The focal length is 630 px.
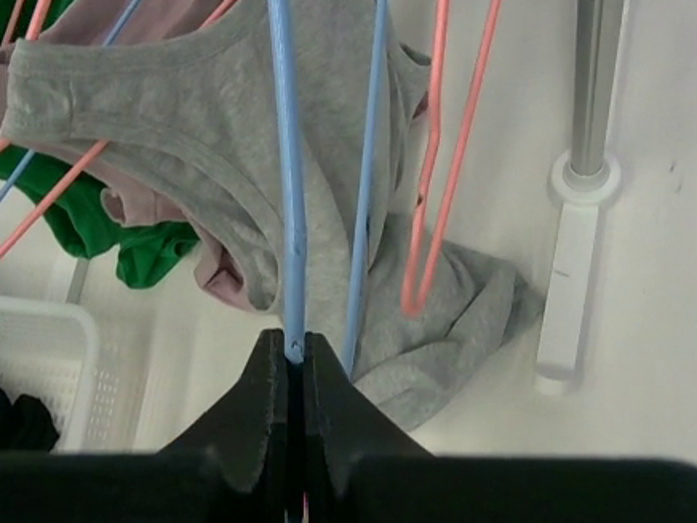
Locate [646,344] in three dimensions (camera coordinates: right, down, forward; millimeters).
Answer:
(235, 66, 510)

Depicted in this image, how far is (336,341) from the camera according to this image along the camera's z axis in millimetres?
486

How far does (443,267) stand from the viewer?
541 mm

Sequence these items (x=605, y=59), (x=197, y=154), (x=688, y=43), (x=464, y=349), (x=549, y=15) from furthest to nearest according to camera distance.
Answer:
(x=549, y=15), (x=688, y=43), (x=464, y=349), (x=605, y=59), (x=197, y=154)

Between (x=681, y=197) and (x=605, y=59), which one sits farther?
(x=681, y=197)

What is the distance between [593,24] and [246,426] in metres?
0.336

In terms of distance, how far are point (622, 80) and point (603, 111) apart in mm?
177

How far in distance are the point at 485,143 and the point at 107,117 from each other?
0.391m

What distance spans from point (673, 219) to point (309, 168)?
0.328 m

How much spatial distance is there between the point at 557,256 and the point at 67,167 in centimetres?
39.0

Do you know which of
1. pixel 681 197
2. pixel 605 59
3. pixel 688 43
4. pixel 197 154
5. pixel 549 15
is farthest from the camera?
pixel 549 15

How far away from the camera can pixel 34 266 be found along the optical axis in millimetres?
690

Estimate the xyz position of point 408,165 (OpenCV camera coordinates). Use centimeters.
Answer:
(5.7, -9.2, 61.1)

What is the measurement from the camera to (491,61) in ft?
2.049

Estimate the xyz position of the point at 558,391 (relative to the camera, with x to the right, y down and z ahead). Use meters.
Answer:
(0.165, 0.102, 0.504)

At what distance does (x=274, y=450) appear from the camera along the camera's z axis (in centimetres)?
8.1

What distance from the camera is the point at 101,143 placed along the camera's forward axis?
308 mm

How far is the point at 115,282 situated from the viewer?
656mm

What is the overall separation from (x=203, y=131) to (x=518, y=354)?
325 millimetres

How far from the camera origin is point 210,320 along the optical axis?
61.3 cm

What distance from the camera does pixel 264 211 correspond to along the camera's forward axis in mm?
405

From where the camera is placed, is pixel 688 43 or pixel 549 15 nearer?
pixel 688 43

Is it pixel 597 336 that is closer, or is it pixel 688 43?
pixel 597 336
